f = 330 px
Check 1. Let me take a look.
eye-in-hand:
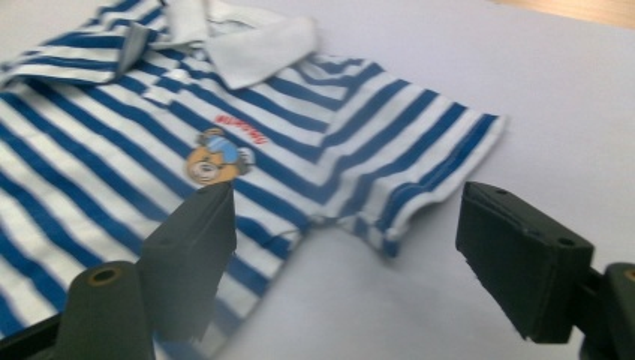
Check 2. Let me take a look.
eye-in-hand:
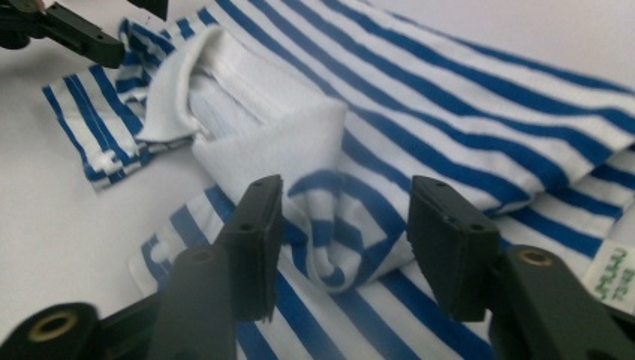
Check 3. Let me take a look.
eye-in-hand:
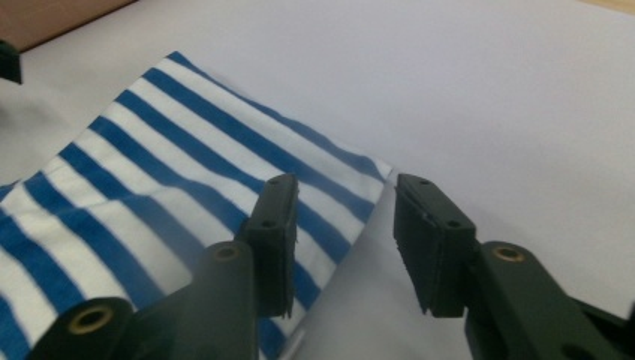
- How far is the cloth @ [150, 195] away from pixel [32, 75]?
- 20.9 cm.
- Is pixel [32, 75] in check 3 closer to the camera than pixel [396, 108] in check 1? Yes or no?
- No.
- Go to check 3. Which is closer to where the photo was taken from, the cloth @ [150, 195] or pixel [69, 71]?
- The cloth @ [150, 195].
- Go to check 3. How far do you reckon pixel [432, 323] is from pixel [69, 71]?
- 28.7 cm.
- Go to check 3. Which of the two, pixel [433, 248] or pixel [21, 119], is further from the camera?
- Pixel [21, 119].
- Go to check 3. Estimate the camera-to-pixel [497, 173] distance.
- 14.6 cm.
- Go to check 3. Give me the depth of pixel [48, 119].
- 20.9 cm.
